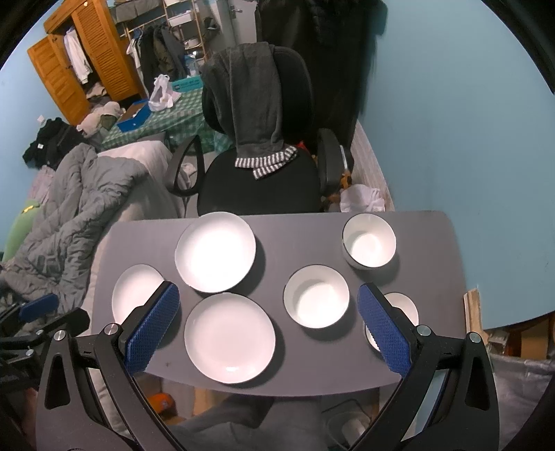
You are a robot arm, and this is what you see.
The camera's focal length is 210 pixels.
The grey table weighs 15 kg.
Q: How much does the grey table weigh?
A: The grey table weighs 15 kg.
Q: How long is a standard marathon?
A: About 42.2 kilometres
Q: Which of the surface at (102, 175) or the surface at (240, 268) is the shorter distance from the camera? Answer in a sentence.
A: I'd say the surface at (240, 268).
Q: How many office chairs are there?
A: There is one office chair.
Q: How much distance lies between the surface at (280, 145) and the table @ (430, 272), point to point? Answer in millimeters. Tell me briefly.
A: 697 mm
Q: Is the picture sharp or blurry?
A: The picture is fairly sharp, with objects clearly visible.
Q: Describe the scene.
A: A grey table with white round and oval items on it stands in a cluttered room, seen from above. A black chair with a grey garment over its back is behind it, with a bed to the left and an open wooden wardrobe in the corner. Dark mechanical parts with blue sections show at the lower edges.
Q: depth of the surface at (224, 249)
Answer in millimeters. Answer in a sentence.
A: The camera is 430 mm from the surface at (224, 249).
